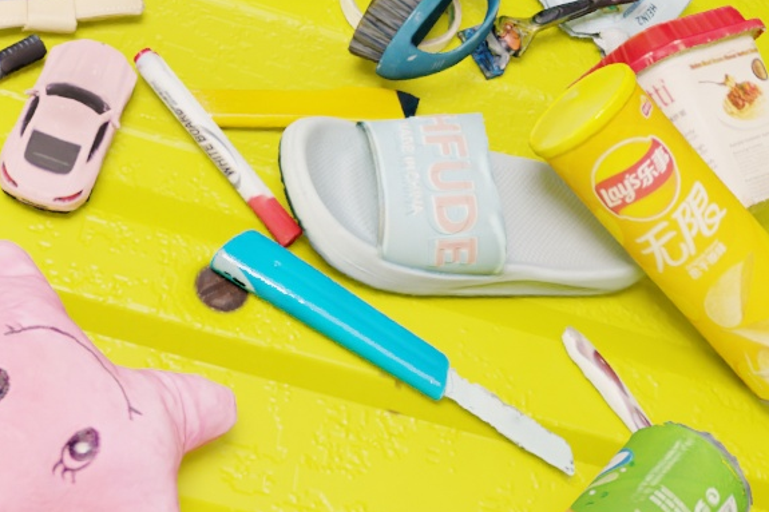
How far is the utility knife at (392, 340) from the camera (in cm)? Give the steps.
Edge pixels: (223, 244), (573, 461)
Physical span across the line of sight ≈ 22.4 cm
Span in the image = √((573 - 223)² + (461 - 244)²) = 412 px
Focal length ≈ 1230 px
Depth = focal length · physical span / span in the image = 1230 · 22.4 / 412 = 66.9 cm
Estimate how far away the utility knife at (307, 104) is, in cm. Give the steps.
Edge pixels: (207, 110), (418, 104)
Physical span across the line of sight ≈ 13.1 cm
Span in the image = √((418 - 207)² + (110 - 104)²) = 211 px
Depth = focal length · physical span / span in the image = 1230 · 13.1 / 211 = 76.4 cm
